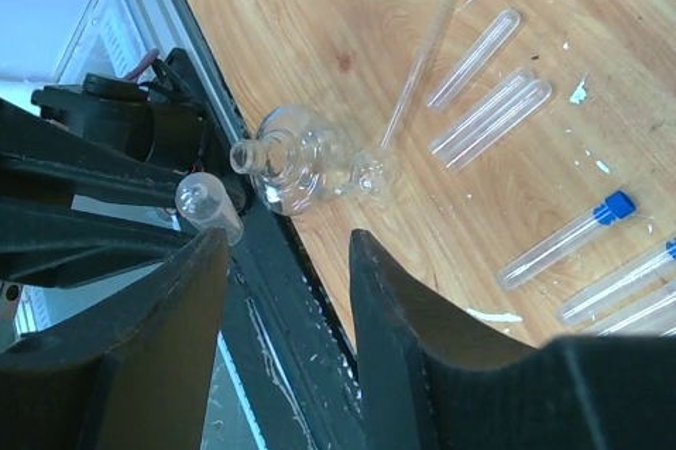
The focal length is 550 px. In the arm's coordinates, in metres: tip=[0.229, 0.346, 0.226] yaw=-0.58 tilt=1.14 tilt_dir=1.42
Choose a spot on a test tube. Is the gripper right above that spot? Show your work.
Test tube: pixel (617, 206)
Where the gripper would land: (556, 233)
Gap right in the picture ≈ 0.034 m
Gap up in the picture ≈ 0.014 m
Picture right, in the arm's axes = (cos(yaw), sin(yaw)) = (cos(-0.58), sin(-0.58)) = (0.836, -0.548)
Picture up, in the arm's axes = (-sin(yaw), cos(yaw)) = (0.548, 0.836)
Move = gap right × picture right + gap up × picture up = 0.034 × (0.836, -0.548) + 0.014 × (0.548, 0.836) = (0.036, -0.007) m
Goal = tip + move = (0.229, 0.346) + (0.036, -0.007) = (0.265, 0.339) m
Length of the move = √(0.036² + (-0.007)²) = 0.037 m
Lined up (within 0.02 m)? 0.037 ≥ 0.02, so no
